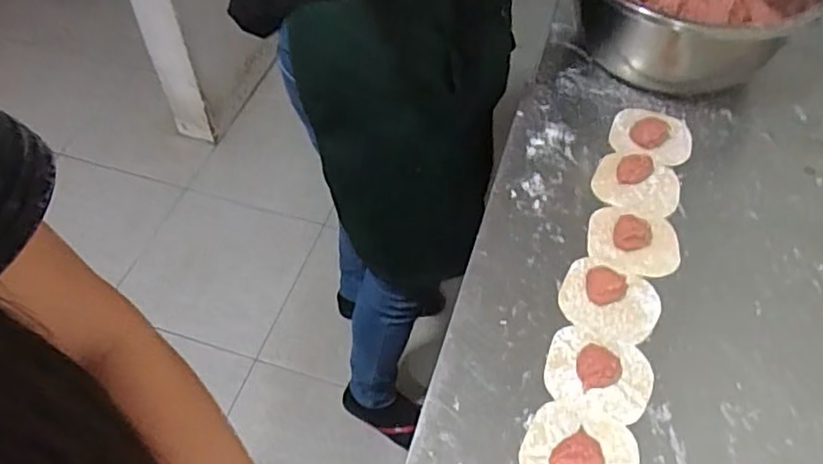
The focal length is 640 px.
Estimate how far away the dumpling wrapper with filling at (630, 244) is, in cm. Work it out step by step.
Edges: (587, 234), (681, 256)
True size ≈ 9.3 cm
Apparent size = √((681 − 587)² + (256 − 234)²) = 97 px
Depth = focal length × true size / apparent size = 640 × 9.3 / 97 = 61.4 cm
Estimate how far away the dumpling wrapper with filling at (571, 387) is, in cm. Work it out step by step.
Edges: (547, 355), (652, 392)
True size ≈ 9.3 cm
Apparent size = √((652 − 547)² + (392 − 355)²) = 111 px
Depth = focal length × true size / apparent size = 640 × 9.3 / 111 = 53.6 cm
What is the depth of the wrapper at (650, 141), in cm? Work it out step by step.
Edges: (611, 125), (692, 147)
True size ≈ 9.3 cm
Apparent size = √((692 − 611)² + (147 − 125)²) = 84 px
Depth = focal length × true size / apparent size = 640 × 9.3 / 84 = 70.9 cm
